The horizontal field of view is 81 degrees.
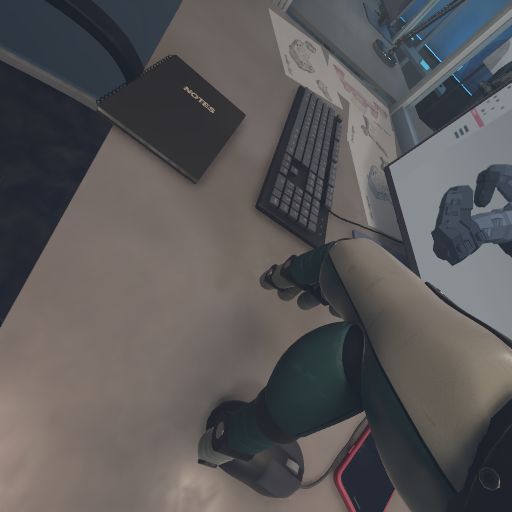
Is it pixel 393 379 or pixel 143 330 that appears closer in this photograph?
pixel 393 379

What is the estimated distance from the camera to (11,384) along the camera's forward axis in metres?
0.227

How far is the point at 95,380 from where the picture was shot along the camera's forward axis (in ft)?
0.843

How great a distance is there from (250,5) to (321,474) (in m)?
1.019

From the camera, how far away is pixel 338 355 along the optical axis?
9.2cm

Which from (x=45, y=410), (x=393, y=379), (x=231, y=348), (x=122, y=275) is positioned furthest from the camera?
(x=231, y=348)

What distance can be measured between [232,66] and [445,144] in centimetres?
43.3

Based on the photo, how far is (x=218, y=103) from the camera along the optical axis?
506mm

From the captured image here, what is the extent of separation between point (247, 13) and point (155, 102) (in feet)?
1.753

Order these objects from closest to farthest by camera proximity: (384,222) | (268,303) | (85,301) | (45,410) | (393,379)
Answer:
(393,379) < (45,410) < (85,301) < (268,303) < (384,222)

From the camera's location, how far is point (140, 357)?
0.932 ft

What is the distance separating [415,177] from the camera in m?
0.558

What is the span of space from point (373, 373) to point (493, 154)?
0.536 m

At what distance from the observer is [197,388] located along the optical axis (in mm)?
301

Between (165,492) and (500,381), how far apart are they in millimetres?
285

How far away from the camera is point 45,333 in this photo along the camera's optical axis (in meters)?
0.251

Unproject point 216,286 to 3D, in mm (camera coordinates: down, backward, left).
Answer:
(37, -365, 48)

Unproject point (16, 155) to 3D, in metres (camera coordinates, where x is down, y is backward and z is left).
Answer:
(-0.180, -0.536, 0.429)

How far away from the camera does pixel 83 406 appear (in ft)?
0.804

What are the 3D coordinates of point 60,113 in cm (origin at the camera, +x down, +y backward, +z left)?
(-29.0, -61.0, 39.8)

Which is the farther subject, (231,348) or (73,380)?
(231,348)

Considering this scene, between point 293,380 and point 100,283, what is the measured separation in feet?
0.831

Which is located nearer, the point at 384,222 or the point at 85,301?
the point at 85,301
